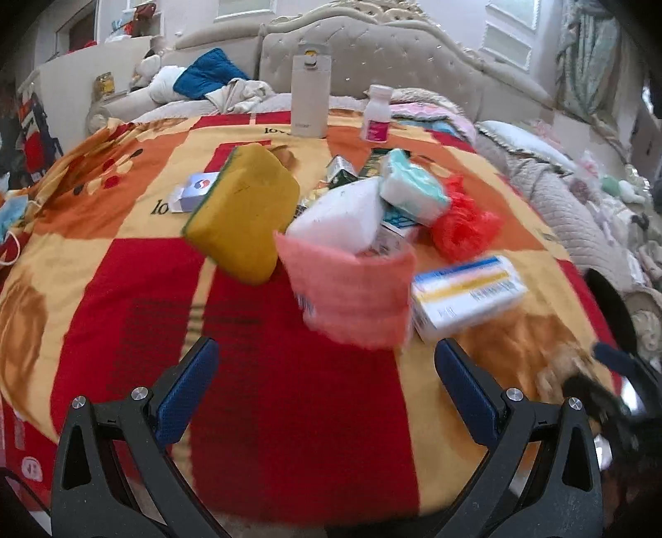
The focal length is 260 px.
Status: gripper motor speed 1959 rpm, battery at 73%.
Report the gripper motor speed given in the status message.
1959 rpm
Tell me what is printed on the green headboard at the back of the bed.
The headboard isn't green; it is a pale, tufted one, and no print is visible on it.
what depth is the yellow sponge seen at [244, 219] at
Around 0.154m.
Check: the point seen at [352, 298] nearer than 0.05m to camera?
No.
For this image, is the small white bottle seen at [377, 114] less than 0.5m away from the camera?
Yes.
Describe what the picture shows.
A two-jawed gripper faces a bed with a colourful blanket, on which a pile of small boxes, bottles, sponge-like items and wrappers is sitting in front of a tufted headboard.
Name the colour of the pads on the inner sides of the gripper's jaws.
The pads are blue.
